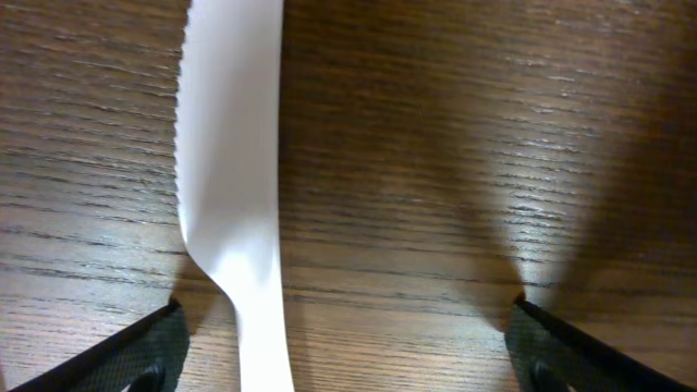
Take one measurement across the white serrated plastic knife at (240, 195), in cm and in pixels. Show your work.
Actual size ≈ 2.2 cm
Edges: (179, 197), (277, 195)
Size in the image = √((277 - 179)² + (197 - 195)²) = 98 px
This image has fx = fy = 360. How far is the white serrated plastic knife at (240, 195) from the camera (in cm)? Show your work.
Depth = focal length × actual size / size in the image = 360 × 2.2 / 98 = 8.1 cm
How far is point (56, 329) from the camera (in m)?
0.099
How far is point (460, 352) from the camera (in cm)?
10.2
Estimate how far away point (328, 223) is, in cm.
8.4
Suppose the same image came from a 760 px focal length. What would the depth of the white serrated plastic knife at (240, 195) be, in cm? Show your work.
Depth = focal length × actual size / size in the image = 760 × 2.2 / 98 = 17.1 cm
